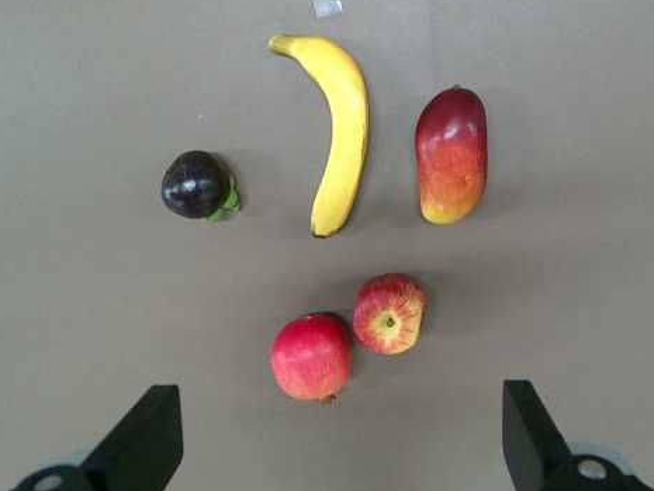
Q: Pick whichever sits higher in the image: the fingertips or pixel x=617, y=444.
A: the fingertips
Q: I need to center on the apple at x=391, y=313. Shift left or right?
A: right
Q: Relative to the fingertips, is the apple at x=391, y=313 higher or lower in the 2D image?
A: higher
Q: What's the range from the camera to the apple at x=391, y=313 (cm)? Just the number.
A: 48.1
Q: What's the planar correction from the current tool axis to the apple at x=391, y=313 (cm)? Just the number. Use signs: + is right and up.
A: [2.0, -7.5]
